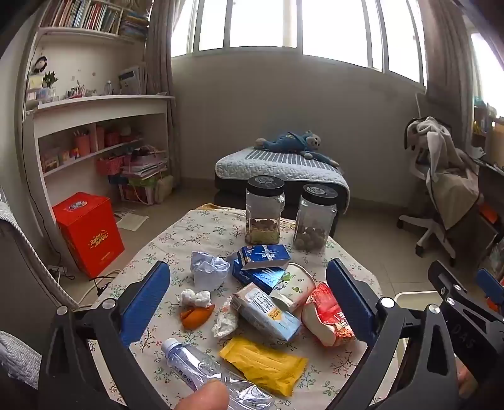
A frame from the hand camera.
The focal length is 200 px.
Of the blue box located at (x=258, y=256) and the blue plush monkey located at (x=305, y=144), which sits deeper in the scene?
I'd go with the blue plush monkey.
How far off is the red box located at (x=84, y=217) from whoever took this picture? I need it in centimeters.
56.2 centimeters from the camera.
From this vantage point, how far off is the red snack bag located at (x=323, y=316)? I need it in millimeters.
The red snack bag located at (x=323, y=316) sits about 265 millimeters away.
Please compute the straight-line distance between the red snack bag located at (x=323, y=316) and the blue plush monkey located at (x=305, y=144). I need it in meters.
Somewhere around 0.907 meters.
